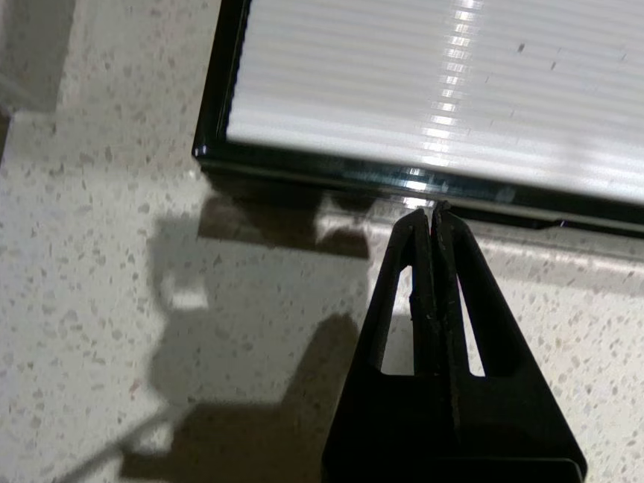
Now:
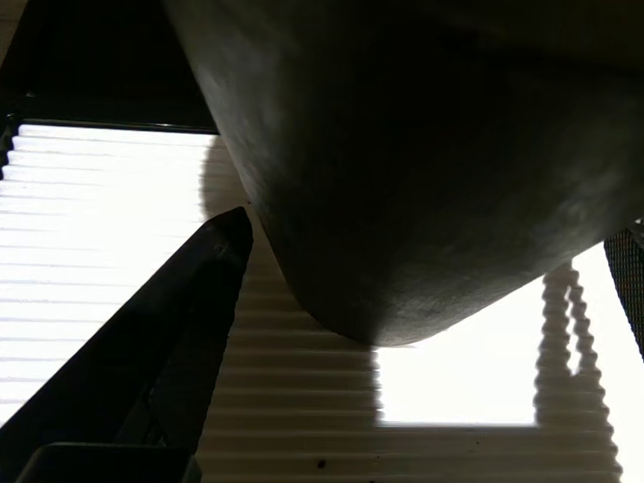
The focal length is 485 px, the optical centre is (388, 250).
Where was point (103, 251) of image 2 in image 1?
out of view
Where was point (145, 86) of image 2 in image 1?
out of view
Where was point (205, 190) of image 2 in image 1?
out of view
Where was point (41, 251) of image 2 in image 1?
out of view
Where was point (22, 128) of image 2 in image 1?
out of view
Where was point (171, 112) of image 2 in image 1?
out of view
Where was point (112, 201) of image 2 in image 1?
out of view
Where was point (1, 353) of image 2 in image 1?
out of view
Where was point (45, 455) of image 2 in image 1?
on the gripper
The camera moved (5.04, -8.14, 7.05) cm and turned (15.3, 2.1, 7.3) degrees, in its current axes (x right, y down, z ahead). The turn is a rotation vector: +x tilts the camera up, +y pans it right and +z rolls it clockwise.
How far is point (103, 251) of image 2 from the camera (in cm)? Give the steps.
Match in image 1: out of view, so can't triangulate
Depth by eye ≈ 13.6 cm
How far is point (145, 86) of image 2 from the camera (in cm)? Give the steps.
Match in image 1: out of view, so can't triangulate
Depth by eye ≈ 15.9 cm
